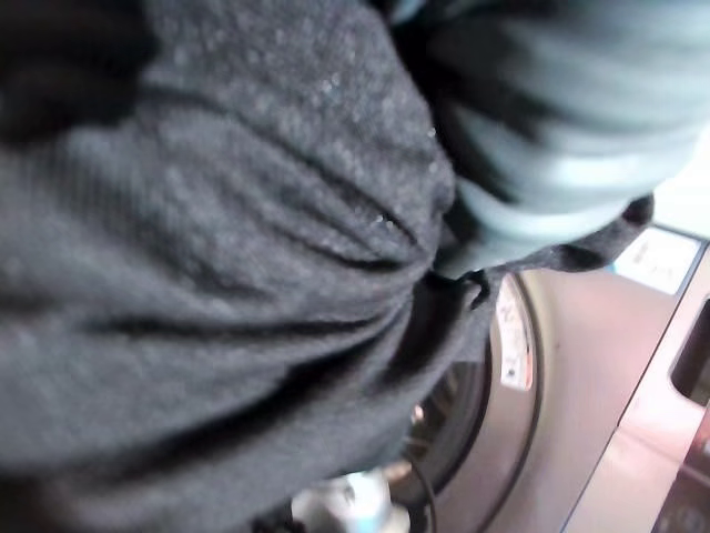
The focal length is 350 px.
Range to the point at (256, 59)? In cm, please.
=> Roughly 4.9 centimeters from the viewpoint.
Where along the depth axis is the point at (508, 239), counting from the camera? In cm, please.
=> About 6.7 centimeters.
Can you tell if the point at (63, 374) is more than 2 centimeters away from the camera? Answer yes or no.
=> yes
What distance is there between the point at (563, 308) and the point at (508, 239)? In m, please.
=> I get 0.284 meters.
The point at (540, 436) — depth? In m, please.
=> Depth: 0.297 meters.
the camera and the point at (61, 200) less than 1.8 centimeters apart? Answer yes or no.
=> no
